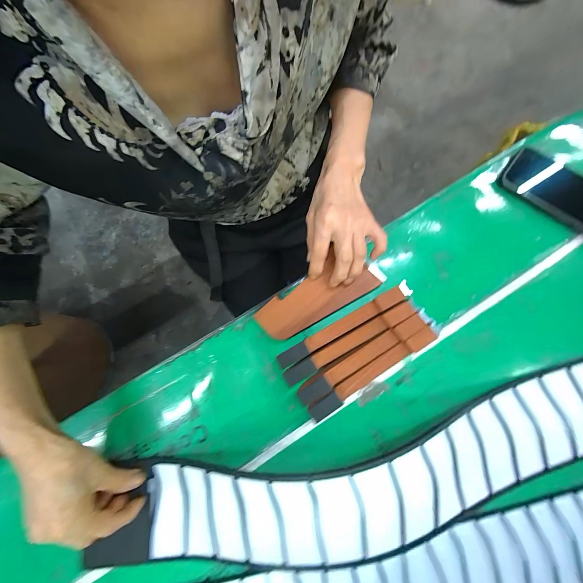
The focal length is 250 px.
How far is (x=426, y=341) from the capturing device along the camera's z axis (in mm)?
241

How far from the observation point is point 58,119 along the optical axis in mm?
171

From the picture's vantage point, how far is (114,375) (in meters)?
0.939

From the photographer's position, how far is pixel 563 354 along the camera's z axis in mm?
303

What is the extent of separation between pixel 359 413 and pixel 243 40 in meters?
0.348

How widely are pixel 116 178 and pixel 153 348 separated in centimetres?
90.2

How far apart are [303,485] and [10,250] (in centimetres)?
33.6

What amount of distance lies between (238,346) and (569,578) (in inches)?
16.48

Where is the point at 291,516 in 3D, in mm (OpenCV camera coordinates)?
(0, 207, 235)

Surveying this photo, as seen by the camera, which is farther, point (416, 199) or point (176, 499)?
point (416, 199)

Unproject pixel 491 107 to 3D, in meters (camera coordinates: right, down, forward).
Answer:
(0.899, -0.824, 1.144)

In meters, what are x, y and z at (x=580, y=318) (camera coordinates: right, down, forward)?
(0.356, 0.033, 0.314)

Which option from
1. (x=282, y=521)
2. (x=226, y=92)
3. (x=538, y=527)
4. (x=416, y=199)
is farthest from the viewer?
(x=416, y=199)

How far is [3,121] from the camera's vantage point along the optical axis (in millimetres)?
158

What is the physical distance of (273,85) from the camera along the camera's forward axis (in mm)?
181

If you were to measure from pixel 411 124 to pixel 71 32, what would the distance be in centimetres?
144.2

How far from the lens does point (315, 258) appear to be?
0.952 feet

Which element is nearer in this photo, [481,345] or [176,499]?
[176,499]

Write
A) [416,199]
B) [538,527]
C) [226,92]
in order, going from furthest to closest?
[416,199]
[538,527]
[226,92]

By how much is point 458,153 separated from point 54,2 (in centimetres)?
149.7

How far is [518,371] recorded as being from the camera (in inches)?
11.83

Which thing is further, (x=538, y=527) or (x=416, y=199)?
(x=416, y=199)

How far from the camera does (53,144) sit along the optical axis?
175mm
